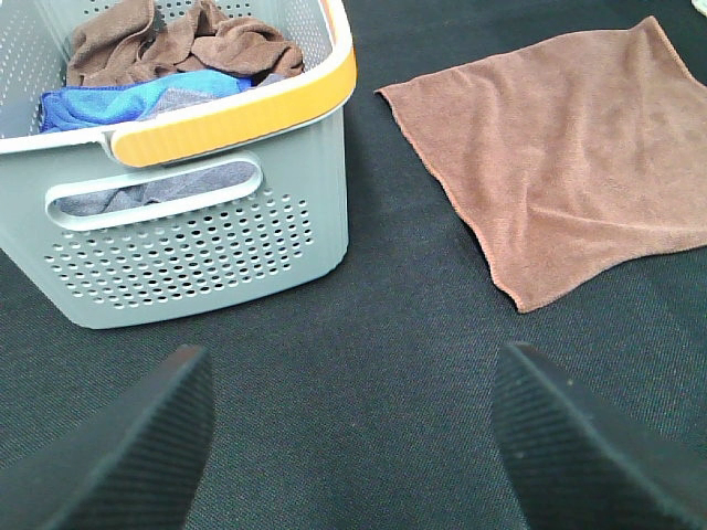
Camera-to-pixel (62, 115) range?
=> I'd estimate 47.6cm.
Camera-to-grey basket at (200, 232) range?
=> I'd estimate 35.2cm.
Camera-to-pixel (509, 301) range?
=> I'd estimate 42.2cm.
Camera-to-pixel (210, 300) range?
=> I'd estimate 40.8cm.
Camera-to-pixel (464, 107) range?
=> I'd estimate 58.2cm.
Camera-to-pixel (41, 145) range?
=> I'd estimate 26.9cm.
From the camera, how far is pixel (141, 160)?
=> About 28.4cm.
